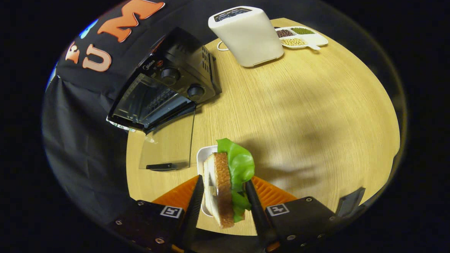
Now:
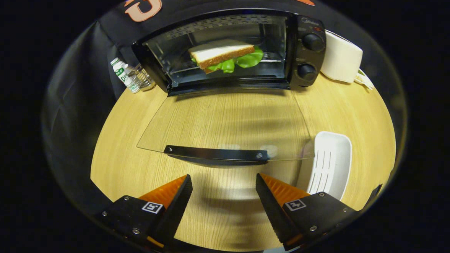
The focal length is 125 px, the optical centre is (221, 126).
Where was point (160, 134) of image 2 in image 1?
[150, 158]
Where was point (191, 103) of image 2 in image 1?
[159, 133]
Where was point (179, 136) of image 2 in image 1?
[157, 157]
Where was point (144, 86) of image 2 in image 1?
hidden
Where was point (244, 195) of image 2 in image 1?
hidden
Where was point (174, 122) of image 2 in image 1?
[156, 147]
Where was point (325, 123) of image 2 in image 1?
[233, 126]
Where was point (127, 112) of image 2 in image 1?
[135, 145]
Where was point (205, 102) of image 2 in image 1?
[165, 131]
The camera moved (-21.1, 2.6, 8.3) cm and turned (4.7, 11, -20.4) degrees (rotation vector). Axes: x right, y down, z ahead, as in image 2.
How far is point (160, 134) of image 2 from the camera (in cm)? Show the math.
Same point in image 1: (150, 158)
Lens distortion: too large to triangulate
Estimated depth ≈ 23.2 cm
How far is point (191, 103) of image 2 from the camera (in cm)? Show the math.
Same point in image 1: (159, 133)
Lens distortion: too large to triangulate
Estimated depth ≈ 24.8 cm
